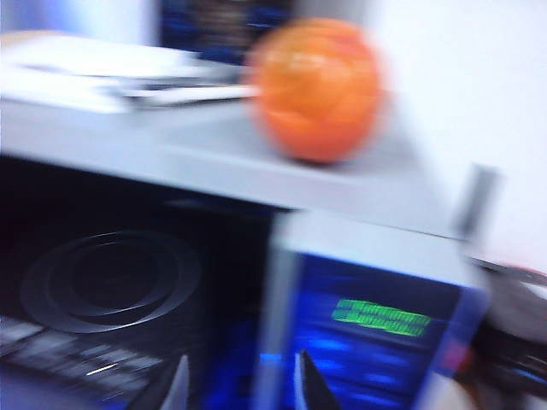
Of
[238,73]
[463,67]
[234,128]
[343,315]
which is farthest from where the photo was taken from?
[463,67]

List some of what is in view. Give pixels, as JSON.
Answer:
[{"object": "handle bar", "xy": [274, 316]}]

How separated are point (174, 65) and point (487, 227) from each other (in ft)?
1.655

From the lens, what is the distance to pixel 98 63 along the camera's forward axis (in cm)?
32.7

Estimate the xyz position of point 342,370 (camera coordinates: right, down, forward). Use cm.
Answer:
(3.0, 8.0, 18.6)

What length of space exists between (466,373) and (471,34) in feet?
1.291

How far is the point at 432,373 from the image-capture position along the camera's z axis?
172 mm

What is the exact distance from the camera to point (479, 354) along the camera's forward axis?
0.372m

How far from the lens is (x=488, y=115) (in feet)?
1.720

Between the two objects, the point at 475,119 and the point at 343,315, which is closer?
the point at 343,315

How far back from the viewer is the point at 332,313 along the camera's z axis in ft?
0.563

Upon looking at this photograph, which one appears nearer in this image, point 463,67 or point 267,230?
point 267,230

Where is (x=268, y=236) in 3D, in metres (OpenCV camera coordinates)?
(-0.005, 0.017, 0.199)

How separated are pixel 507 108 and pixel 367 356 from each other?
18.46 inches

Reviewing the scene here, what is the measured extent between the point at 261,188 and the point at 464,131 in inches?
17.64

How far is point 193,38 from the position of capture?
2.036 feet

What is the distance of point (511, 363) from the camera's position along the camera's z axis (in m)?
0.361

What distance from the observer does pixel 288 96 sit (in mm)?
205
